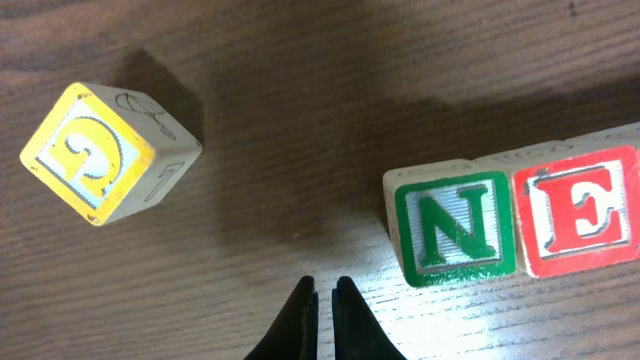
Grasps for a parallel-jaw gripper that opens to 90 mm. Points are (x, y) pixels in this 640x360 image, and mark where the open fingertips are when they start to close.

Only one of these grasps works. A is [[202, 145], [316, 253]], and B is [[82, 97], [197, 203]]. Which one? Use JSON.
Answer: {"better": "B", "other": "finger_hits_object"}

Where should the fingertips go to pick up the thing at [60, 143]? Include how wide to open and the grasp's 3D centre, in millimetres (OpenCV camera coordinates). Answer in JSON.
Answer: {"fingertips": [[99, 27], [178, 264]], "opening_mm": 84, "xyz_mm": [-63, -10, 111]}

